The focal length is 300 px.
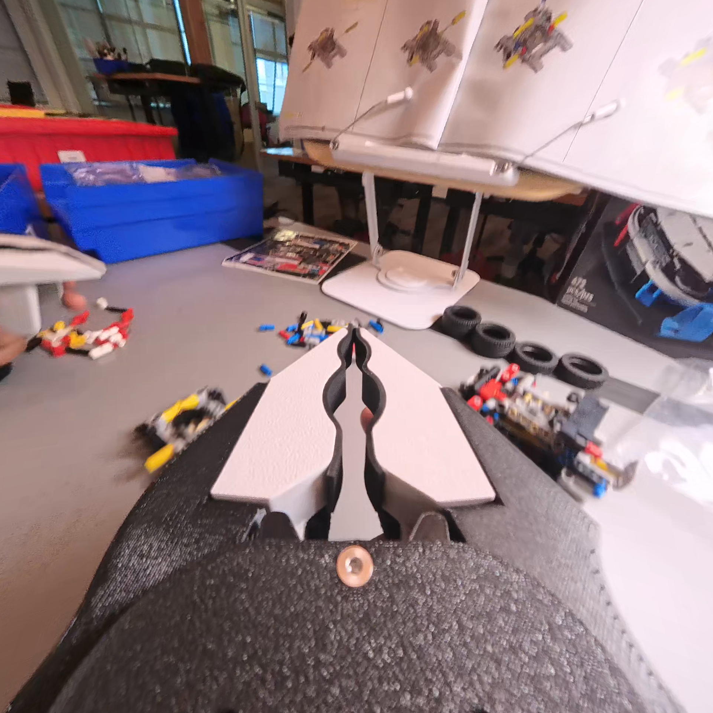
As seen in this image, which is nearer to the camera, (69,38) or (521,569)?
(521,569)

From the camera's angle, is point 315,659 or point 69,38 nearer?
point 315,659

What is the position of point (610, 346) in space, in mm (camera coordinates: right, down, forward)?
(300, -11, 353)

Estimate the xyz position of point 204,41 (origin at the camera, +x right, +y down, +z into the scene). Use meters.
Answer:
(-1.699, -3.518, 3.357)

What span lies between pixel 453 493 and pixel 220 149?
4159 millimetres

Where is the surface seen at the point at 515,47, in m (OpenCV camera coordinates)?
(0.139, -0.270, 0.263)

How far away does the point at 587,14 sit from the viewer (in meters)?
0.24

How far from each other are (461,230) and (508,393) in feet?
6.60

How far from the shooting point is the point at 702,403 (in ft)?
0.89

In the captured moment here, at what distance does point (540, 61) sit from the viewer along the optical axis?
0.835 feet

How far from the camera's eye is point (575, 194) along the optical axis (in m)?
1.15

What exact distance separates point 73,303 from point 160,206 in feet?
0.89

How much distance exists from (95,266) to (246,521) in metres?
0.24

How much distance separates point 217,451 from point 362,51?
0.45m

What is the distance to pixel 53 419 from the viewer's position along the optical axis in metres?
0.23

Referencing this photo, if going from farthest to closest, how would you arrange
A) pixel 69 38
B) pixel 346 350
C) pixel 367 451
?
pixel 69 38
pixel 346 350
pixel 367 451

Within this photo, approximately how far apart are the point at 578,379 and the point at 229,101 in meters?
4.64

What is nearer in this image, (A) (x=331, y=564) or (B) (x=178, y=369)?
(A) (x=331, y=564)

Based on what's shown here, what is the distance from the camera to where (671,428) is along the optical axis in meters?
0.25

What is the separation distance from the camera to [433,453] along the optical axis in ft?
0.24

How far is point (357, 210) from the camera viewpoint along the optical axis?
6.779ft

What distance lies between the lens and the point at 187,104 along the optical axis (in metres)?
2.88

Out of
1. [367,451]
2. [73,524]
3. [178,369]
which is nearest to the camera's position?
[367,451]
